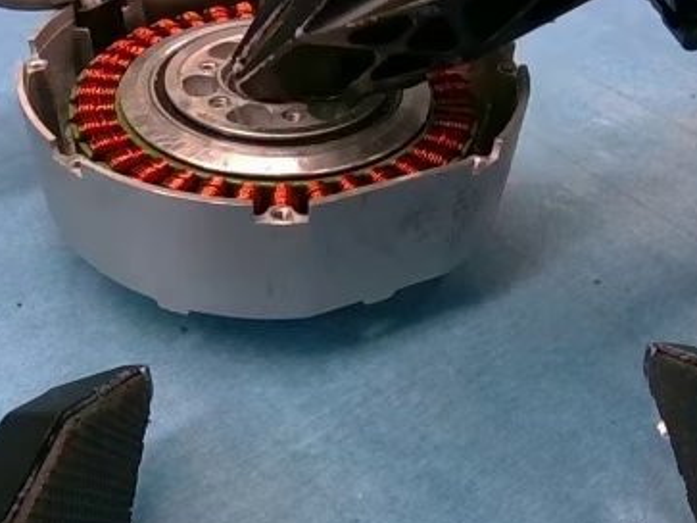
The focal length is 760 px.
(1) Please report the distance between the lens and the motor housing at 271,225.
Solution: The depth is 11.6 cm.
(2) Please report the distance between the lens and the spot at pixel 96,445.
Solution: The depth is 8.5 cm.
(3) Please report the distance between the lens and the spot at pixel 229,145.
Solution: The depth is 13.1 cm.
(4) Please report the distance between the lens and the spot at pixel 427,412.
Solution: The depth is 13.2 cm.
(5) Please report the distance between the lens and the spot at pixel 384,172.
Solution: The depth is 12.9 cm.
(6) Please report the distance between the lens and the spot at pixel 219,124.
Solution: The depth is 13.3 cm.
